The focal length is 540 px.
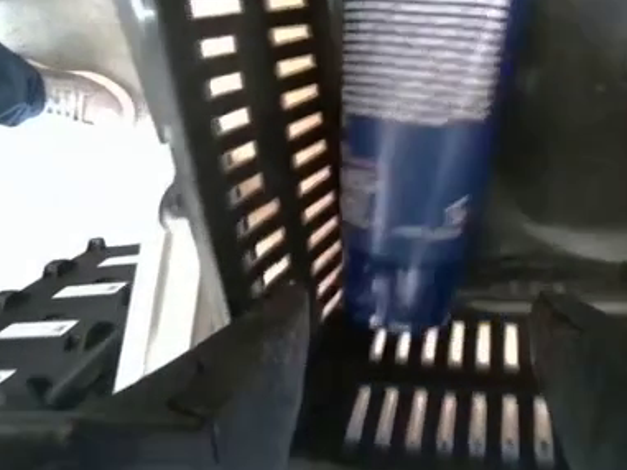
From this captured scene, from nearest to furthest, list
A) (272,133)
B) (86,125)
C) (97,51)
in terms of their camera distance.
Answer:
(272,133)
(97,51)
(86,125)

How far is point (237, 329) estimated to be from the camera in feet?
0.277

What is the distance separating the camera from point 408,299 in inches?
4.90

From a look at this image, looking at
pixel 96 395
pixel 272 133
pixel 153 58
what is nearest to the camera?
pixel 153 58

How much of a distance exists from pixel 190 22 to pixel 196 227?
37 millimetres

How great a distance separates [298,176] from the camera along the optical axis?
0.403 ft

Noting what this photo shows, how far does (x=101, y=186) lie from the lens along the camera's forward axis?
1220 millimetres

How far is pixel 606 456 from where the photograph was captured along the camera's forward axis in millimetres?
74

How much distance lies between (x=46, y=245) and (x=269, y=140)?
1371 millimetres

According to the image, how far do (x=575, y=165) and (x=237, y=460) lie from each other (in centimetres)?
9.8

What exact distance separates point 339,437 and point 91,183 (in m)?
1.216

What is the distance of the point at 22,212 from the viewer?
1316 mm

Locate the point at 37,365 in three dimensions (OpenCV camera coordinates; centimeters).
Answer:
(-12.5, 5.9, 25.9)

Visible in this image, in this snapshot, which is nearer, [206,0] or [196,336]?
[206,0]

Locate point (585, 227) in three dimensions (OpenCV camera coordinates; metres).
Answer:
(0.066, -0.002, 0.124)

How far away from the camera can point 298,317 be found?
3.67 inches

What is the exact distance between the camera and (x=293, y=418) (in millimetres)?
96

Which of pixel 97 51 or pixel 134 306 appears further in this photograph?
pixel 97 51

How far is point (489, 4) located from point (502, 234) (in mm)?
55

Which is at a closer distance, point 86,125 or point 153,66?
point 153,66

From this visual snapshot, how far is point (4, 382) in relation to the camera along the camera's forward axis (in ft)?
0.816

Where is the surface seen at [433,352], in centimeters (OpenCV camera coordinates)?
(3.1, 3.0, 13.4)

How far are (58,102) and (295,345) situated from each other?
3.710 feet
